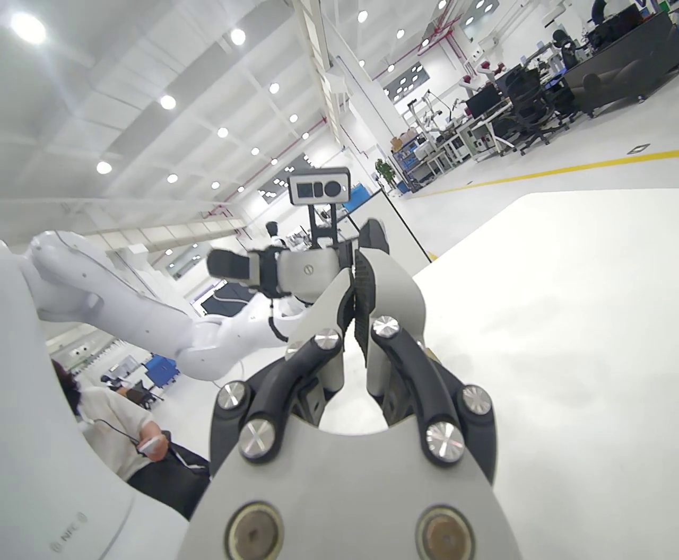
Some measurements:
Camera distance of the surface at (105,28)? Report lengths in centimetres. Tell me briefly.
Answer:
Somewhere near 209 cm.
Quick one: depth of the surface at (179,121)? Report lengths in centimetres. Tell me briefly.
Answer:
376 cm from the camera.
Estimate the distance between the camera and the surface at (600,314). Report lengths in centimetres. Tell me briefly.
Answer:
The depth is 23 cm.
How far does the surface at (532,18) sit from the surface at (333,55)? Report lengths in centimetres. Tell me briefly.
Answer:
It comes to 454 cm.
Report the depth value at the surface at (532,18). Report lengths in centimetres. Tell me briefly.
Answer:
Depth: 486 cm.
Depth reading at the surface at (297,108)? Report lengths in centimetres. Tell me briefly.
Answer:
Somewhere near 551 cm.
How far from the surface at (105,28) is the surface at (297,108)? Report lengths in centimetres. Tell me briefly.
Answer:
My estimate is 388 cm.
